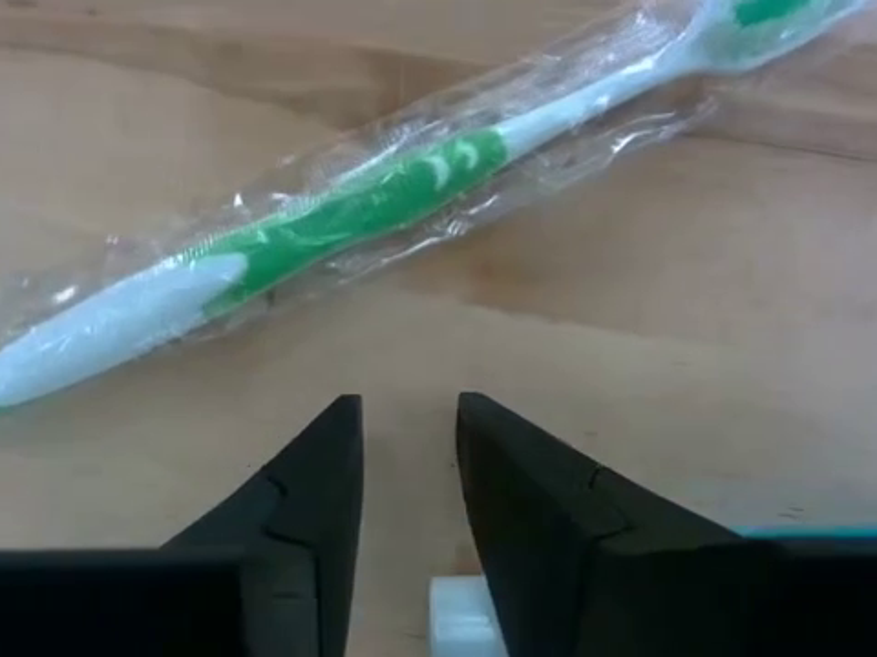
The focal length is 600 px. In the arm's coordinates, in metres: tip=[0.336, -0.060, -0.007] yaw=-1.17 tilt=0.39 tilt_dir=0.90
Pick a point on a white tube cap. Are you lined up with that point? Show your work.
White tube cap: pixel (461, 617)
Spot straight below the gripper: (422, 422)
Gap right in the picture ≈ 0.008 m
Gap up in the picture ≈ -0.036 m
Picture right, in the arm's axes = (cos(yaw), sin(yaw)) = (cos(-1.17), sin(-1.17)) = (0.390, -0.921)
Picture up, in the arm's axes = (-sin(yaw), cos(yaw)) = (0.921, 0.390)
Move = gap right × picture right + gap up × picture up = 0.008 × (0.390, -0.921) + (-0.036) × (0.921, 0.390) = (-0.030, -0.021) m
Target = tip + move = (0.336, -0.060) + (-0.030, -0.021) = (0.306, -0.081) m
Distance to move = √((-0.030)² + (-0.021)²) = 0.037 m
Lined up (within 0.02 m)? 0.037 ≥ 0.02, so no
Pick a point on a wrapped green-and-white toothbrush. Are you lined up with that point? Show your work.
Wrapped green-and-white toothbrush: pixel (331, 208)
Spot straight below the gripper: (422, 422)
Gap right in the picture ≈ -0.016 m
Gap up in the picture ≈ 0.039 m
Picture right, in the arm's axes = (cos(yaw), sin(yaw)) = (cos(-1.17), sin(-1.17)) = (0.390, -0.921)
Picture up, in the arm's axes = (-sin(yaw), cos(yaw)) = (0.921, 0.390)
Move = gap right × picture right + gap up × picture up = -0.016 × (0.390, -0.921) + 0.039 × (0.921, 0.390) = (0.030, 0.030) m
Target = tip + move = (0.336, -0.060) + (0.030, 0.030) = (0.366, -0.030) m
Distance to move = √(0.030² + 0.030²) = 0.042 m
Lined up (within 0.02 m)? 0.042 ≥ 0.02, so no
